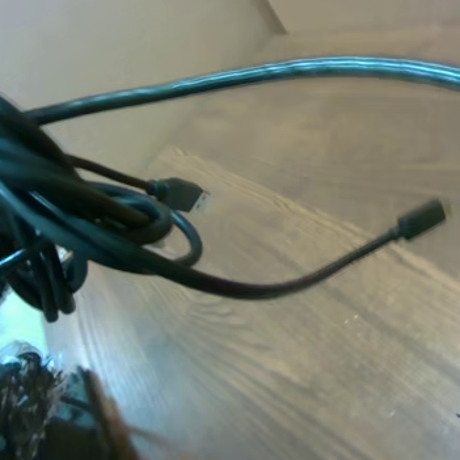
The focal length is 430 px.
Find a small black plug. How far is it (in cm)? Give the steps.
Pixel: (426, 216)
Edge pixels: (397, 232), (443, 207)
Size in the image = sqrt((443 - 397)^2 + (232 - 207)^2) = 52 px
Actual size: about 5.3 cm
Distance from the camera = focal length * actual size / size in the image = 430 * 5.3 / 52 = 43.8 cm
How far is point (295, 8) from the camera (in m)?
0.921
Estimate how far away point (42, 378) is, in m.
0.087
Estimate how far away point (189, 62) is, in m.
0.981
